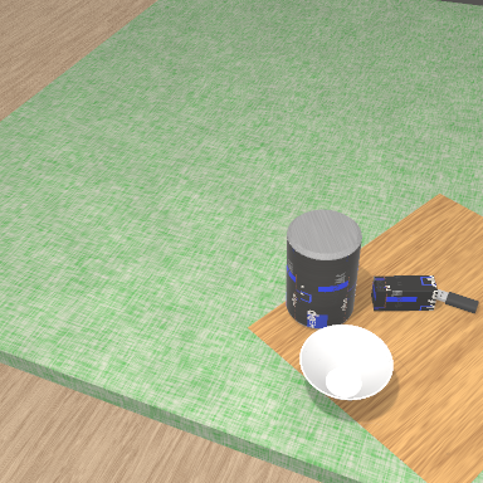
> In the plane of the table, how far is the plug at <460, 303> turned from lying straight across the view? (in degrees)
29°.
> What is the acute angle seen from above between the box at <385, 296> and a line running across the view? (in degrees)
1°.
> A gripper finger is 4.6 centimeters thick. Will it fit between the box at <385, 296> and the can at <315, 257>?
No.
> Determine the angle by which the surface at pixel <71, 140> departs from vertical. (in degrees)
90°.
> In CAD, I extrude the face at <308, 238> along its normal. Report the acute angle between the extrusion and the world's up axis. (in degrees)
0°.
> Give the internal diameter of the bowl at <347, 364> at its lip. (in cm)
8.4 centimeters.
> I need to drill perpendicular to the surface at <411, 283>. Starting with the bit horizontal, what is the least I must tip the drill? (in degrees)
90°.
